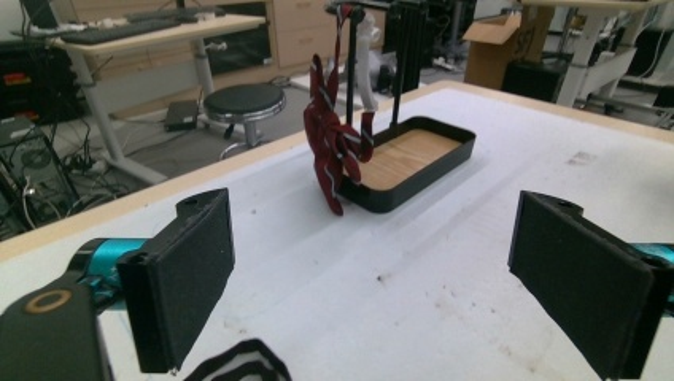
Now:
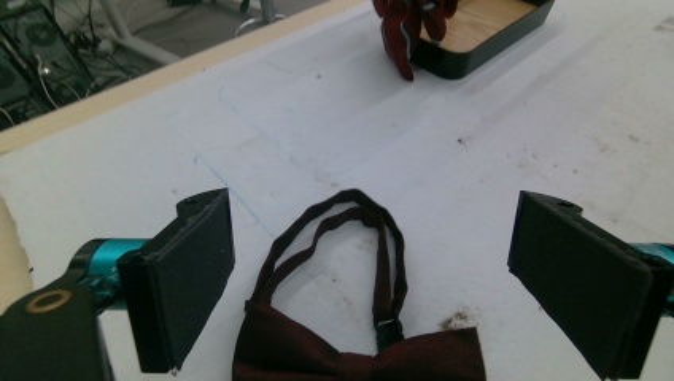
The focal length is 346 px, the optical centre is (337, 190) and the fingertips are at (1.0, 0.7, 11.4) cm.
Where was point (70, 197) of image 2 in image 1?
out of view
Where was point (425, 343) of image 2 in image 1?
out of view
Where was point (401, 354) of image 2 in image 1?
out of view
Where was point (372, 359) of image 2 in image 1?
out of view
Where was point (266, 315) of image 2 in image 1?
out of view
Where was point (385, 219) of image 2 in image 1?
[283, 375]
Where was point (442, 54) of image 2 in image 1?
[368, 191]
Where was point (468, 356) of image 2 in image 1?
out of view
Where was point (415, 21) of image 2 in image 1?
[337, 164]
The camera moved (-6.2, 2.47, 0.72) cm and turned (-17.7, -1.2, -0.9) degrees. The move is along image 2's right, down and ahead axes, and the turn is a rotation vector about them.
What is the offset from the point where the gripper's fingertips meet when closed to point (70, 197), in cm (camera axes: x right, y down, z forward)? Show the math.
Same point in image 1: out of view, so can't triangulate
Depth ≈ 25.8 cm
Right of the camera ≈ -20.1 cm
Down from the camera ≈ 0.6 cm
From the fingertips = (right, down, depth) - fingertips = (-20.1, 0.6, 25.8) - (1.0, 0.7, 11.4) = (-21.1, -0.1, 14.4) cm
Would the fingertips close on that exact spot? no
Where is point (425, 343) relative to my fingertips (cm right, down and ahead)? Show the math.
Same point in image 1: out of view, so can't triangulate
Depth ≈ 16.2 cm
Right of the camera = (x - centre x) * depth / focal length = (425 - 337) * 16.2 / 346 = 4.1 cm
Down from the camera = (y - centre y) * depth / focal length = (343 - 190) * 16.2 / 346 = 7.2 cm
From the fingertips = (right, down, depth) - fingertips = (4.1, 7.2, 16.2) - (1.0, 0.7, 11.4) = (3.1, 6.5, 4.8) cm
Would the fingertips close on that exact spot? no
